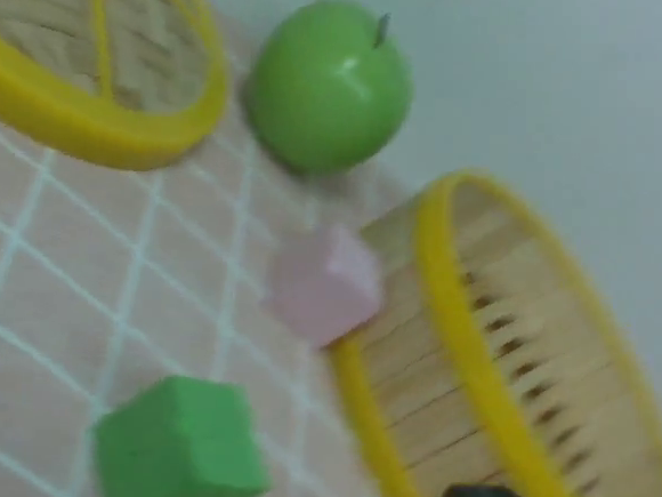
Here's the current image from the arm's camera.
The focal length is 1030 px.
Prompt: The surface at (65, 393) is less than 0.5 m from camera, true? True or false?
Response: true

Prompt: Which would the camera see as farther away: the surface at (199, 181) or the surface at (32, 66)?
Response: the surface at (199, 181)

Prompt: At what distance from the camera does the surface at (521, 293) appear?
Response: 0.614 m

Prompt: Compared to the surface at (83, 346), how much farther from the lens is the surface at (575, 114)?
Response: 0.306 m

Prompt: Tell me the distance between the camera and the surface at (618, 7).
Response: 0.585 m

